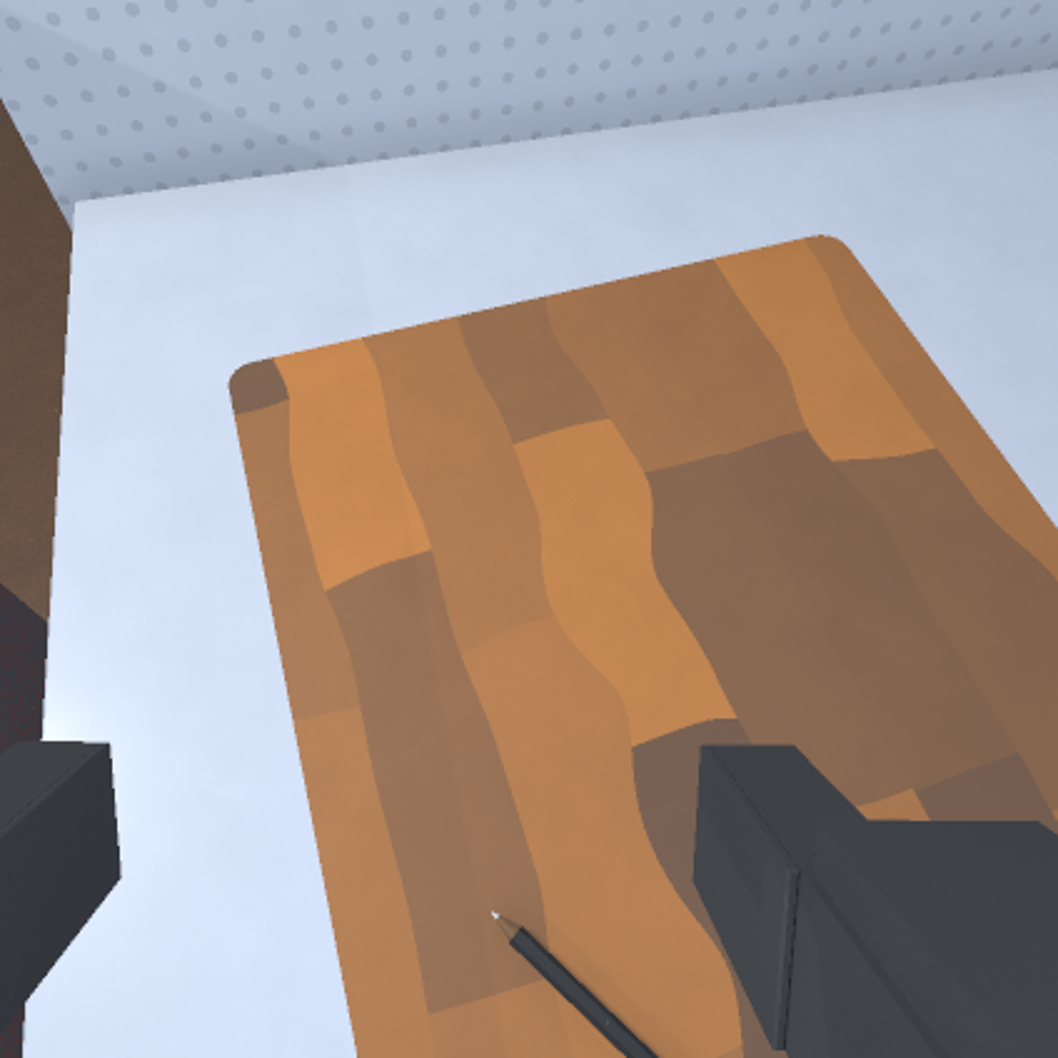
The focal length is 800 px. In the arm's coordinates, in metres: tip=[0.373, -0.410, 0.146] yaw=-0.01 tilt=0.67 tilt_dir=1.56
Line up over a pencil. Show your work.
Pencil: at (615, 1031)
Spot straight below the gripper: (452, 924)
Offset right in the picture: about 0.060 m
Offset up in the picture: about -0.036 m
Picture right, in the arm's axes = (cos(yaw), sin(yaw)) = (cos(-0.01), sin(-0.01)) = (1.000, -0.010)
Picture up, in the arm's axes = (-sin(yaw), cos(yaw)) = (0.010, 1.000)
Move = offset right * picture right + offset up * picture up = 0.060 * (1.000, -0.010) + (-0.036) * (0.010, 1.000) = (0.060, -0.037) m
Goal = tip + move = (0.373, -0.410) + (0.060, -0.037) = (0.433, -0.447) m
Distance to move = sqrt(0.060^2 + (-0.037)^2) = 0.070 m
Lined up before moving (within 0.02 m)? 0.070 >= 0.02, so no
